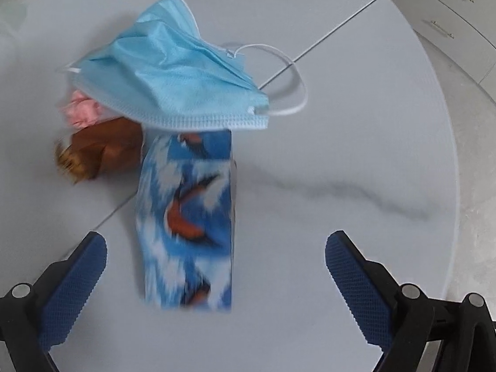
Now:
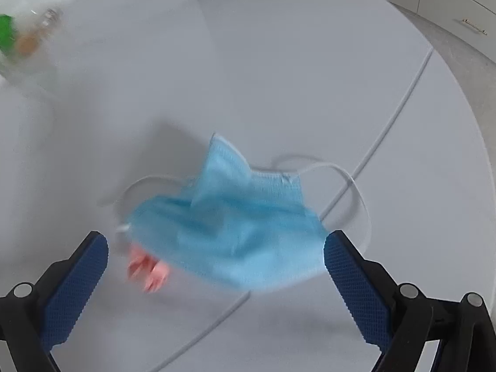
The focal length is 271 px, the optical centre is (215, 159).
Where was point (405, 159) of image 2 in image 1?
[346, 58]
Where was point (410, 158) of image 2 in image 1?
[352, 58]
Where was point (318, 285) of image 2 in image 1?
[258, 145]
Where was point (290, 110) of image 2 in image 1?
[241, 13]
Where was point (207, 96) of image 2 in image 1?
hidden
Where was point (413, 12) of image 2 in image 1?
hidden
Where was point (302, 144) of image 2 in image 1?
[248, 36]
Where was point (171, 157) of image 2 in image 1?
hidden
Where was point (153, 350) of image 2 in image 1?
hidden
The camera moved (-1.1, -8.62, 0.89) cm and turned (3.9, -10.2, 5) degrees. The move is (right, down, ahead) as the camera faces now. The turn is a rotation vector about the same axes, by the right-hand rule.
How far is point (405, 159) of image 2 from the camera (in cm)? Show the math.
Match in image 1: (346, 58)
Lens distortion: too large to triangulate
Depth ≈ 17.9 cm
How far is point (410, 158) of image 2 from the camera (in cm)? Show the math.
Match in image 1: (352, 58)
Lens distortion: too large to triangulate
Depth ≈ 17.8 cm
